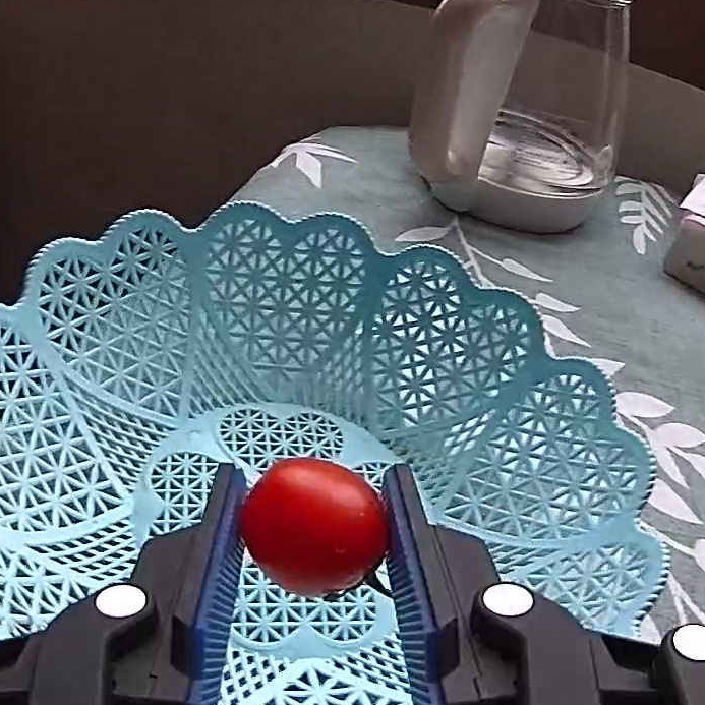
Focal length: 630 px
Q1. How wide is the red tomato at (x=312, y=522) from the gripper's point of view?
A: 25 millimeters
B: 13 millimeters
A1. A

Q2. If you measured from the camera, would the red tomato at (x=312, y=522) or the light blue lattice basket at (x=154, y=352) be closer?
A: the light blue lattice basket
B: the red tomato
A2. B

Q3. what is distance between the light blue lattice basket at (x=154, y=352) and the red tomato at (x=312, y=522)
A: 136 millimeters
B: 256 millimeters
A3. A

